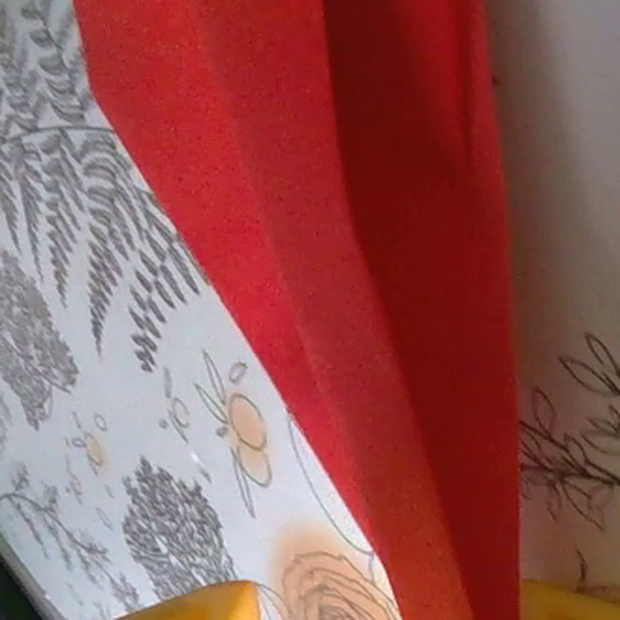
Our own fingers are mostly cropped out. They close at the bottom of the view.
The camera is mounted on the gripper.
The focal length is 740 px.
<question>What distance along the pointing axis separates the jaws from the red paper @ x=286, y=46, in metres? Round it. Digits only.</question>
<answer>0.02</answer>
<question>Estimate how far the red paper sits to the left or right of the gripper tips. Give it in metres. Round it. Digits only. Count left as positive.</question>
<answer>0.01</answer>
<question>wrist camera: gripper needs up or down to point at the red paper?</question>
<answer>up</answer>
